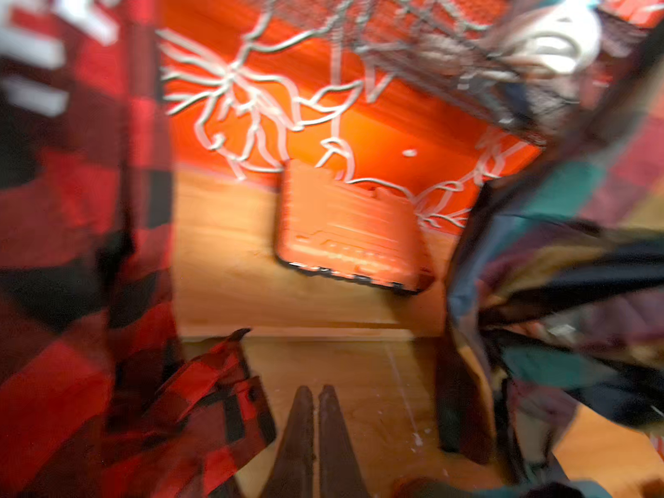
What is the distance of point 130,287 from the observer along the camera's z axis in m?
0.189

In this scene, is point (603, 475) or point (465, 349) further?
point (603, 475)

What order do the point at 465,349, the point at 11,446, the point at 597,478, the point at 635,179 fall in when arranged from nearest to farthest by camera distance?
the point at 11,446 → the point at 635,179 → the point at 465,349 → the point at 597,478

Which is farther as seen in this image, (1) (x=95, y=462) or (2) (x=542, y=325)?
(2) (x=542, y=325)

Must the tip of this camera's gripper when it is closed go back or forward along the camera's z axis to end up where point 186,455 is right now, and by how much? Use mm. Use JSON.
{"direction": "forward", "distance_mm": 39}

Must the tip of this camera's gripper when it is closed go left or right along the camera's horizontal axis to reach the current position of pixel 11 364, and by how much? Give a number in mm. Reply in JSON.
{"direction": "left", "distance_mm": 110}

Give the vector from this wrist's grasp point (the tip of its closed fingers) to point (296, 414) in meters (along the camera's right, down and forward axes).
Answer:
(-0.006, -0.001, -0.011)

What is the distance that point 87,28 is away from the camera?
117 millimetres

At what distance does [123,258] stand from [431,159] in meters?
0.515

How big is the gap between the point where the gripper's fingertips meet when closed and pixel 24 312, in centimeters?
11.2

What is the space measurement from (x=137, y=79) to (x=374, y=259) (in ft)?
1.126

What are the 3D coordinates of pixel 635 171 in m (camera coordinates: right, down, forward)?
(0.257, -0.062, 0.248)

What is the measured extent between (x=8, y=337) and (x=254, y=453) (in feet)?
0.748

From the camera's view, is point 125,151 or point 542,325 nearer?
point 125,151

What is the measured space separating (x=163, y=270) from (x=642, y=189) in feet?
1.327

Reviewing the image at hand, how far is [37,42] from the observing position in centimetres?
8.9

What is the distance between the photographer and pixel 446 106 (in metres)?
0.463

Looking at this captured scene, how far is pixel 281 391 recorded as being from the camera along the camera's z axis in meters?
0.322

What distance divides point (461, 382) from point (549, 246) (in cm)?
19.5

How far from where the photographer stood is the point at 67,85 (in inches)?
4.50

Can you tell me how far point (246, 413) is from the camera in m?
0.274

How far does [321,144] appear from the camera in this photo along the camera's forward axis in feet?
1.575

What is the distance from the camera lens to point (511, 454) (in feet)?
1.279

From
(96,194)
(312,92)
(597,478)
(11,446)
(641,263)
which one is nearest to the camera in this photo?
(11,446)

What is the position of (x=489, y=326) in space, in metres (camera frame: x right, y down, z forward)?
(0.209, 0.097, 0.387)

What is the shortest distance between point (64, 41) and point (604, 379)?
1.651 feet

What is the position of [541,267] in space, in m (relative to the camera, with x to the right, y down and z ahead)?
(0.241, 0.019, 0.336)
